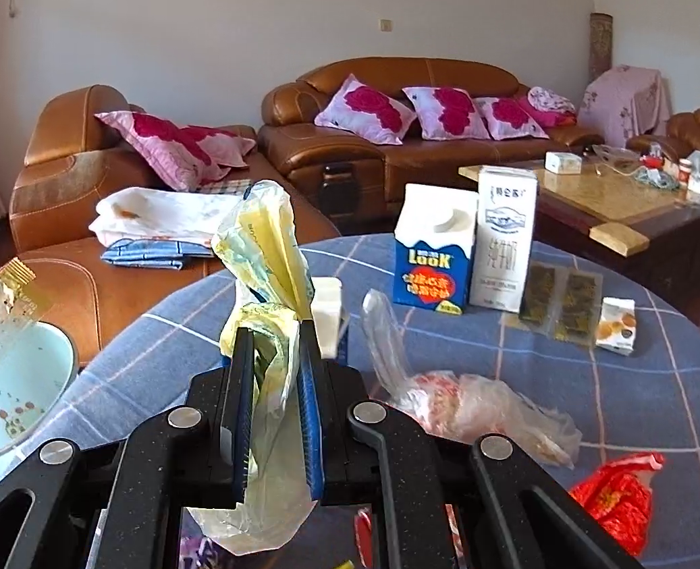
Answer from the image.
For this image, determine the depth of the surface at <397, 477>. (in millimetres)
about 66 mm
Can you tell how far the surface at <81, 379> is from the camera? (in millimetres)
about 273 mm
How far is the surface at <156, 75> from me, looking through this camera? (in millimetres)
about 2118 mm
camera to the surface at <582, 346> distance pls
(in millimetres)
about 332 mm
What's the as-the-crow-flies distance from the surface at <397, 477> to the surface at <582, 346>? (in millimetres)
about 336 mm
